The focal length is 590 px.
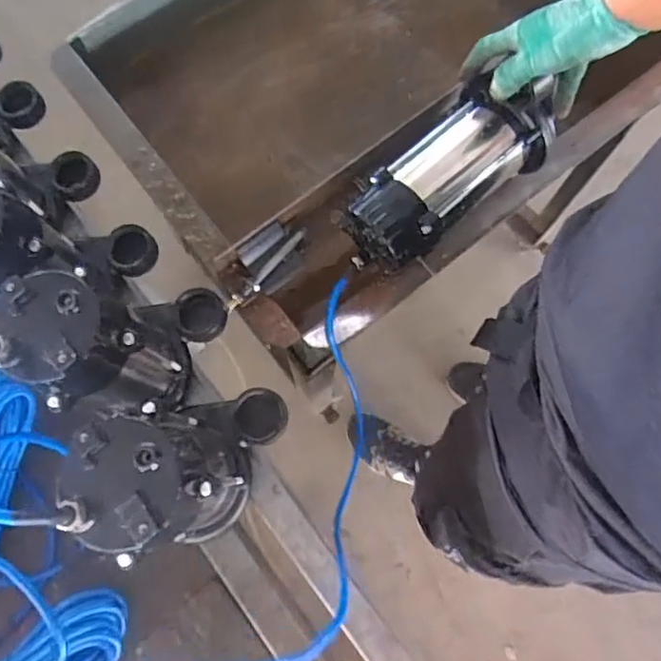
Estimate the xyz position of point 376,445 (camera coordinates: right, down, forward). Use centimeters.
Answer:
(9.4, 23.8, 130.1)

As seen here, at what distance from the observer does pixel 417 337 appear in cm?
146.0

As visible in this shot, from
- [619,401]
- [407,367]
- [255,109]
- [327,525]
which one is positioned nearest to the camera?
[619,401]

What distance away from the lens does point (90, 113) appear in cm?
72.5

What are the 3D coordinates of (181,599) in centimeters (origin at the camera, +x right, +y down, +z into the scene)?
(-14.9, 26.1, 60.6)

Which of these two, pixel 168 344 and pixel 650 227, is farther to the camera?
pixel 168 344

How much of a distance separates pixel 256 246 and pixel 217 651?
40.3 cm

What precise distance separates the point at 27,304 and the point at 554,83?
52.4 centimetres

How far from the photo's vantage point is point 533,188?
2.335 ft

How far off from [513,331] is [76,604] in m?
0.470

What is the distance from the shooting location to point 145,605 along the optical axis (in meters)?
0.602

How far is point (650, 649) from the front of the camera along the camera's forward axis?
51.12 inches

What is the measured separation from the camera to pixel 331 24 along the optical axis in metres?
0.861

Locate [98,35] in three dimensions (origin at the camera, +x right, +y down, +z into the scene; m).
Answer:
(-0.343, -0.436, 0.800)

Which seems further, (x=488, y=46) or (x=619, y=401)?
(x=488, y=46)

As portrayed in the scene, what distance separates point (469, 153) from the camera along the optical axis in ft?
2.043

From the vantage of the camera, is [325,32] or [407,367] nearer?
[325,32]

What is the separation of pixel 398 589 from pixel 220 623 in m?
0.831

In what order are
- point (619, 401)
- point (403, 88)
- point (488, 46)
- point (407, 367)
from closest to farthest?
1. point (619, 401)
2. point (488, 46)
3. point (403, 88)
4. point (407, 367)

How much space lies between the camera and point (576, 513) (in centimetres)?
49.1

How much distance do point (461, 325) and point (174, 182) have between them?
0.921 meters

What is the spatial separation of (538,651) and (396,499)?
0.394 metres

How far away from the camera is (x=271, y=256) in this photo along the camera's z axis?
2.194 feet
